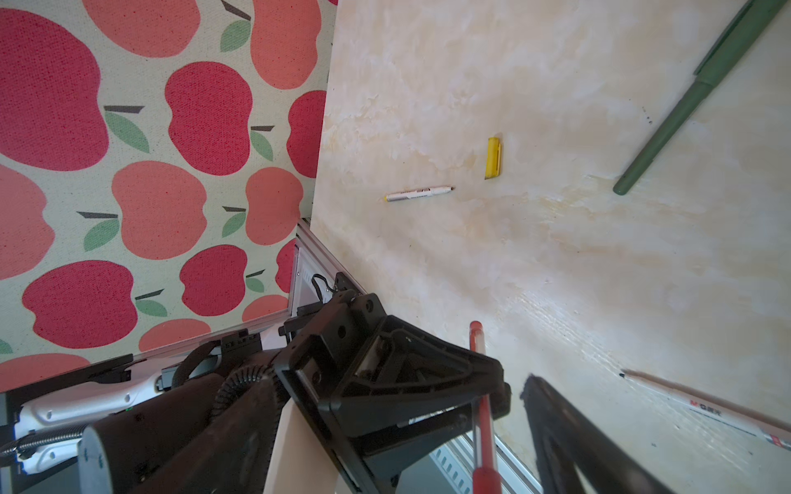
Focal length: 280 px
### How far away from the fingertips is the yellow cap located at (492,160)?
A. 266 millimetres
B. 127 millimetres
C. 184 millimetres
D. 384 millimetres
A. 266 millimetres

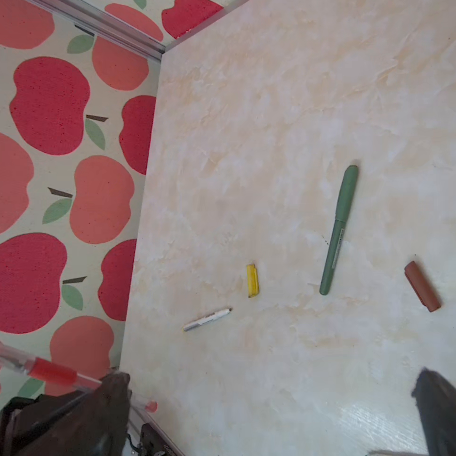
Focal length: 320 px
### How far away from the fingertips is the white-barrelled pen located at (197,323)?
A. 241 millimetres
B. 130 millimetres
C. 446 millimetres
C. 446 millimetres

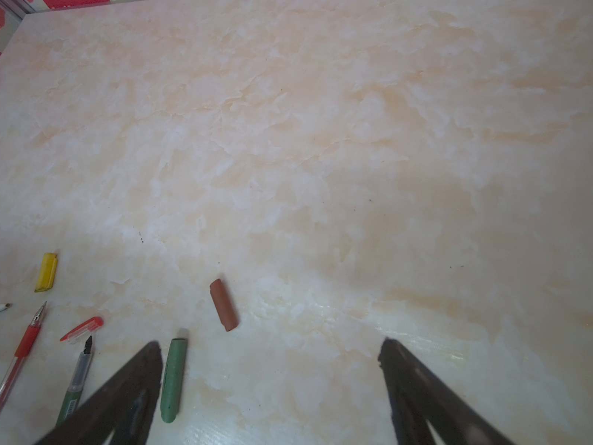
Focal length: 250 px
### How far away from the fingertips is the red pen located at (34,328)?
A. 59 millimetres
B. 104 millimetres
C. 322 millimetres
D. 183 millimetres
C. 322 millimetres

